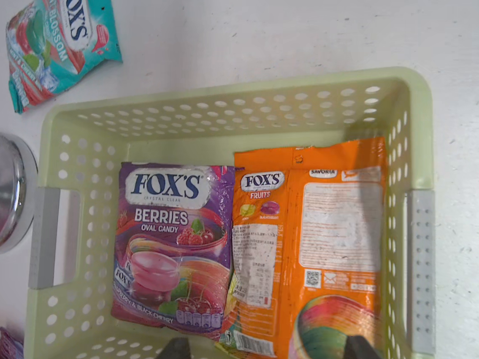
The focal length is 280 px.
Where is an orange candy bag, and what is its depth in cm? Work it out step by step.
Pixel: (309, 193)
Edge pixels: (233, 260), (380, 265)
Apparent size = √((380 - 233)² + (265 - 260)²) = 147 px
Actual size ≈ 11.3 cm
Distance from the camera = focal length × actual size / apparent size = 280 × 11.3 / 147 = 21.5 cm
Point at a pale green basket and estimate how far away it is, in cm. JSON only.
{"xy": [89, 353], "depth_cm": 24.9}
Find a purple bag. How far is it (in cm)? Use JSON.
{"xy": [174, 225], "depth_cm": 25.6}
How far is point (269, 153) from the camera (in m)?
0.244
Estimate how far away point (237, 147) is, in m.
0.265
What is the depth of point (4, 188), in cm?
33.8
